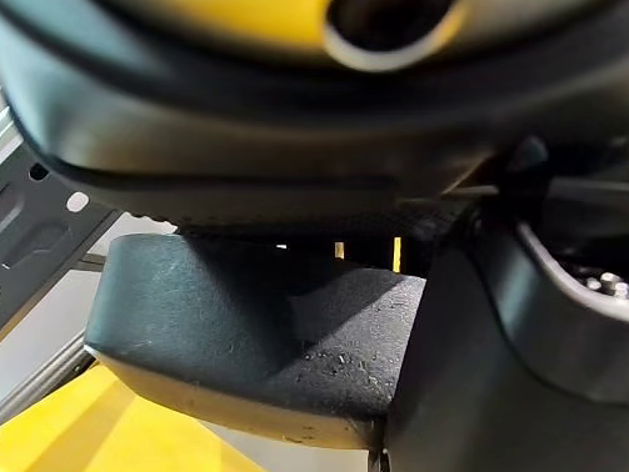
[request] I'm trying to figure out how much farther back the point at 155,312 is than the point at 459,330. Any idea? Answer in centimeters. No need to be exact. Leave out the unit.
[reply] 3
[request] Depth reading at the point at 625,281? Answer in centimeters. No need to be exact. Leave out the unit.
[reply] 5
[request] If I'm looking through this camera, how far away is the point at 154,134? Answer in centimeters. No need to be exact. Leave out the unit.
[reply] 6
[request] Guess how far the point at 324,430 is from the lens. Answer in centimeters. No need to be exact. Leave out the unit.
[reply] 8
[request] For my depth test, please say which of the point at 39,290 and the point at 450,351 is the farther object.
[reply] point at 39,290
